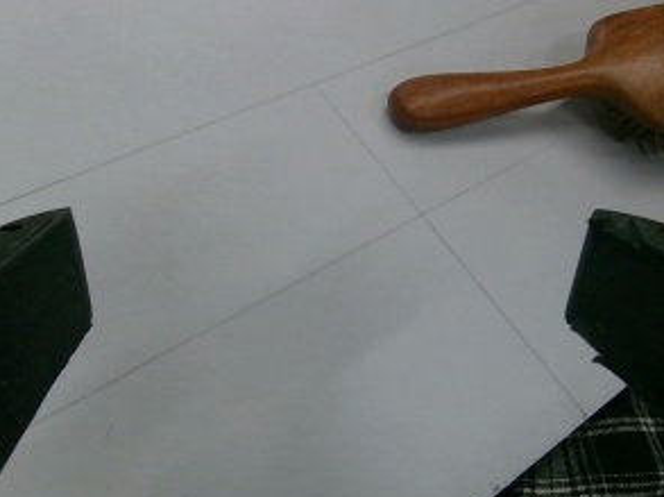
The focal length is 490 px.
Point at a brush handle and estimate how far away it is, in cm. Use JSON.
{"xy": [436, 103], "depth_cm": 23.6}
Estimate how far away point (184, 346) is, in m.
0.186
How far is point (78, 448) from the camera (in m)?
0.166
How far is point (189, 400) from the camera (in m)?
0.177
